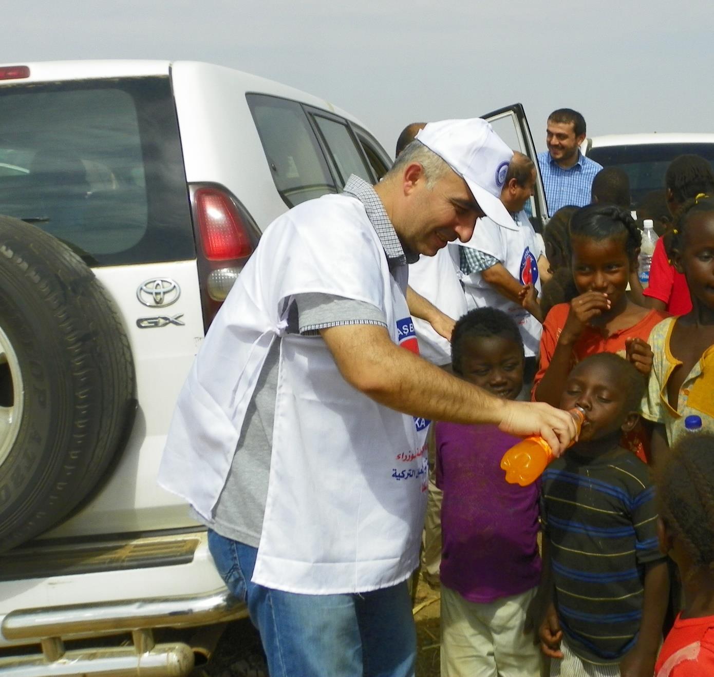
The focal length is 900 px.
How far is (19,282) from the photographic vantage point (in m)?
2.62

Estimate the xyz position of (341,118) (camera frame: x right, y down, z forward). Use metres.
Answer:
(-0.08, -1.19, 4.88)

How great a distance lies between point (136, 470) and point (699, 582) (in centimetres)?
168

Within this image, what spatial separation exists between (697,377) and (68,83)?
2260 millimetres

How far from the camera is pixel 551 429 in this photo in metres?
2.05

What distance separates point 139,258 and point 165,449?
2.55ft

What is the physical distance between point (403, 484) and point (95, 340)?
1050 millimetres

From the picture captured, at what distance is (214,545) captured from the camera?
235 cm

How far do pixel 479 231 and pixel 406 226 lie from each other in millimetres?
1847

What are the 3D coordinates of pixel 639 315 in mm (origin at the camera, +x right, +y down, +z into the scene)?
(991, -81, 3168)

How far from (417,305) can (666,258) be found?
107cm

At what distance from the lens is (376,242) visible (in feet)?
6.98

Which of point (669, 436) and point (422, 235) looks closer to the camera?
point (422, 235)

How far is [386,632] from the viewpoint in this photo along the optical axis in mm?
2461

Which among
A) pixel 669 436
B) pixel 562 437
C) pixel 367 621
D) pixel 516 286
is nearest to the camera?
pixel 562 437

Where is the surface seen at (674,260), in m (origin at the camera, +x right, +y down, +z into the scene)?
(1.08, -0.26, 3.09)

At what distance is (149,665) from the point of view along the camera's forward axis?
8.55ft

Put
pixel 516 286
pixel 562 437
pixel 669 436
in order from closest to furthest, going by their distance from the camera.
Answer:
pixel 562 437 < pixel 669 436 < pixel 516 286

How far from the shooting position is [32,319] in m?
2.61

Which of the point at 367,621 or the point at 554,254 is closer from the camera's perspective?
the point at 367,621

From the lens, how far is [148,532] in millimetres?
2889

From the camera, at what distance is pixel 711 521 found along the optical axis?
2.03m

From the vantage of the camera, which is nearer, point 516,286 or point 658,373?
point 658,373
